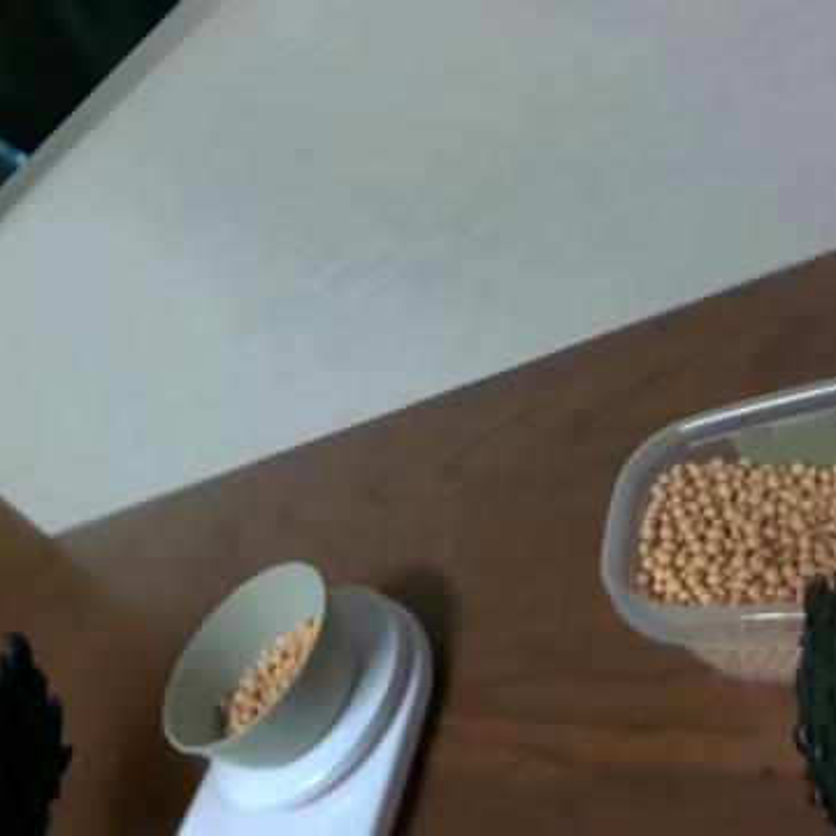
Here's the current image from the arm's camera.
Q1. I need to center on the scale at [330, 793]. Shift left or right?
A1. Left

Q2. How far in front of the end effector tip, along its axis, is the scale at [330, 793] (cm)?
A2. 20.2 centimeters

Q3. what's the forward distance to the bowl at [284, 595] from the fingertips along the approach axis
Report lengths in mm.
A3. 308 millimeters

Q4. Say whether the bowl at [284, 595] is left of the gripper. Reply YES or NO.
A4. YES

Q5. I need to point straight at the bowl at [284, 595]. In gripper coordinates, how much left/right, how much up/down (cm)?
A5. Left by 7.4 centimeters, down by 22.7 centimeters

